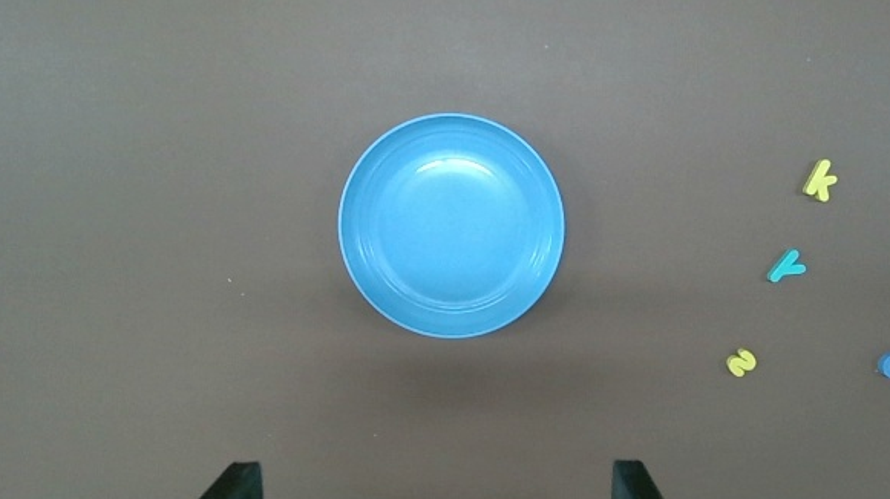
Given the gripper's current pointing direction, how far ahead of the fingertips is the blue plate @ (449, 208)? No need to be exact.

I'd say 38 cm.

